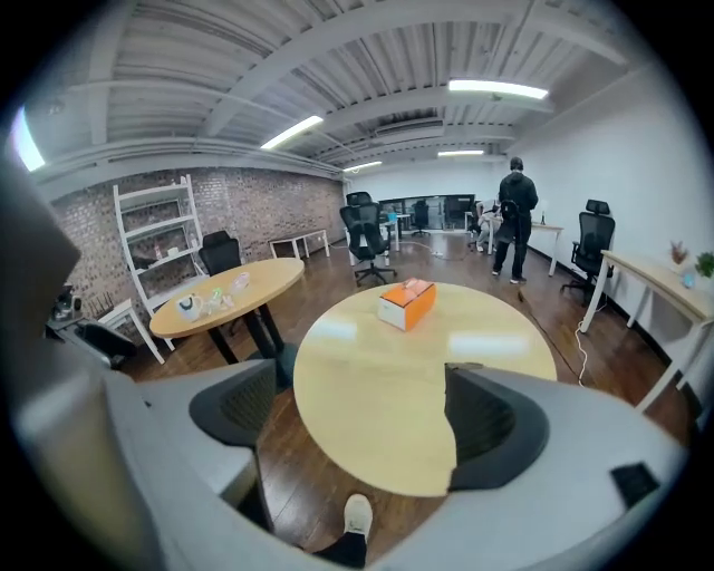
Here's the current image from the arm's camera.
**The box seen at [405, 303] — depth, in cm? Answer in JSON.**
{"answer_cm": 37.4}

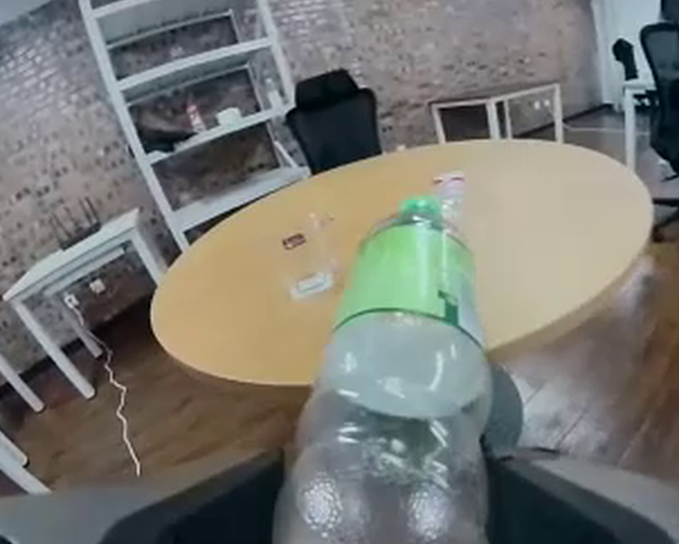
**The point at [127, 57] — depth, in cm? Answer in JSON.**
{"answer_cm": 199.4}

